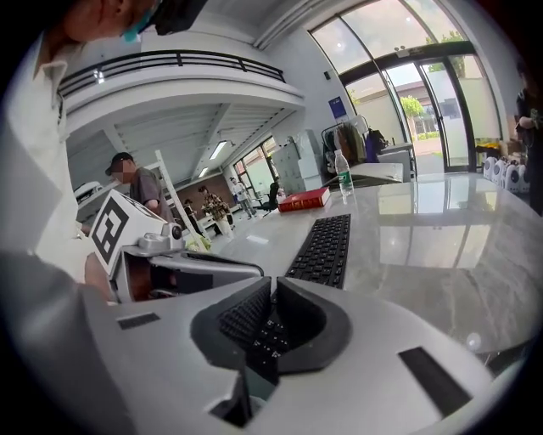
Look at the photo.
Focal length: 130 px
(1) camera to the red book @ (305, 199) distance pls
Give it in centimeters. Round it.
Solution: 65cm
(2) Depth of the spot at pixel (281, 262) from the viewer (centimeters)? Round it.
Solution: 34cm
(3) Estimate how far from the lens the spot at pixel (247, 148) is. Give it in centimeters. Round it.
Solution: 474cm
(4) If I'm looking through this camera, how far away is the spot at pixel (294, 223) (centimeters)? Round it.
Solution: 55cm
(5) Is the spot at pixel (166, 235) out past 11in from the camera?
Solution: no
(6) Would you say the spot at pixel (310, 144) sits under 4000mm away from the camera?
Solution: yes
